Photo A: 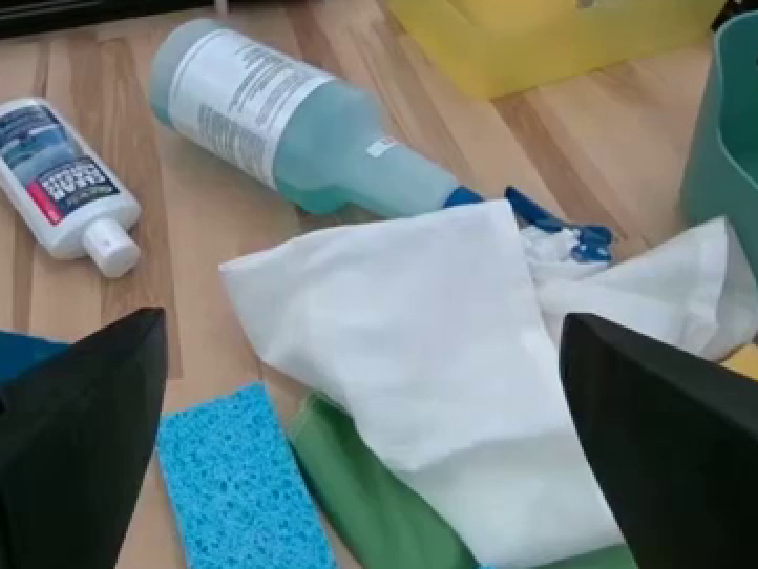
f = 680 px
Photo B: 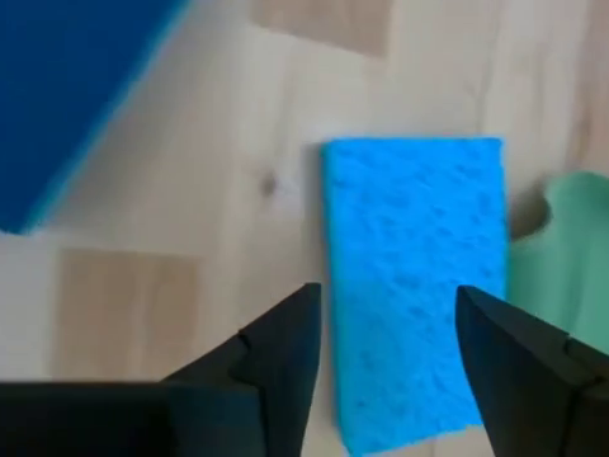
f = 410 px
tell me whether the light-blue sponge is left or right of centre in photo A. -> left
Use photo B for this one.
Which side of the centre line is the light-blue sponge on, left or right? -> right
